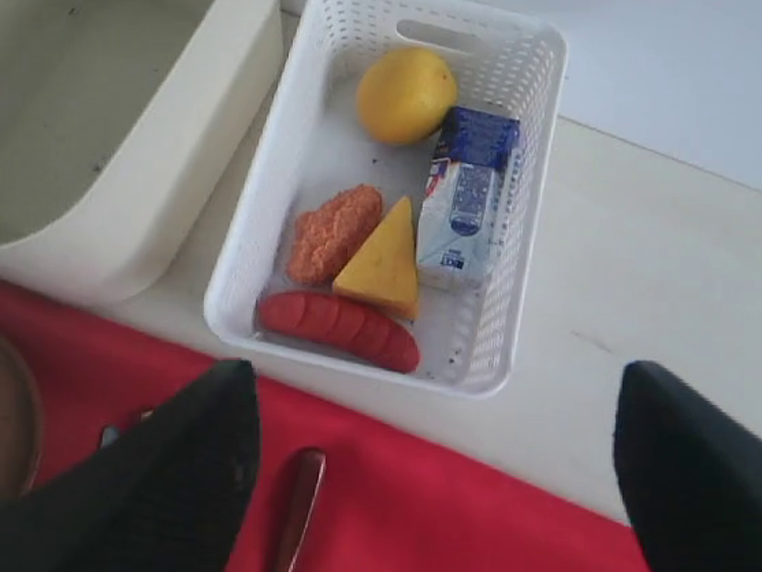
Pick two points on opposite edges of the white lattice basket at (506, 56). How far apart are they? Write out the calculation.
True size ≈ 14.6 cm
Edges: (257, 150), (535, 218)
Apparent size = √((535 - 257)² + (218 - 150)²) = 286 px
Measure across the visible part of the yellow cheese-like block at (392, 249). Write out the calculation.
True size ≈ 6.3 cm
Edges: (373, 303), (410, 202)
Apparent size = √((410 - 373)² + (303 - 202)²) = 108 px
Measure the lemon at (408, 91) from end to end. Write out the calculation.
True size ≈ 6.2 cm
Edges: (369, 132), (441, 59)
Apparent size = √((441 - 369)² + (132 - 59)²) = 103 px
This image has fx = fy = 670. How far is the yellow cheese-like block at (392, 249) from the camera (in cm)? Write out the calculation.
Depth = focal length × true size / apparent size = 670 × 6.3 / 108 = 39.1 cm
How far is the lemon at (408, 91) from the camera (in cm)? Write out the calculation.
Depth = focal length × true size / apparent size = 670 × 6.2 / 103 = 40.3 cm
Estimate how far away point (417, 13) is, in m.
0.39
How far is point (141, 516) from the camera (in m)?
0.08
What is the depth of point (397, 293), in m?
0.38
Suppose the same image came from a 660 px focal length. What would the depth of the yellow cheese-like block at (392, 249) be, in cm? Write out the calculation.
Depth = focal length × true size / apparent size = 660 × 6.3 / 108 = 38.5 cm
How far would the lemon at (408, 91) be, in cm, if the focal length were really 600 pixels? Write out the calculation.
Depth = focal length × true size / apparent size = 600 × 6.2 / 103 = 36.1 cm
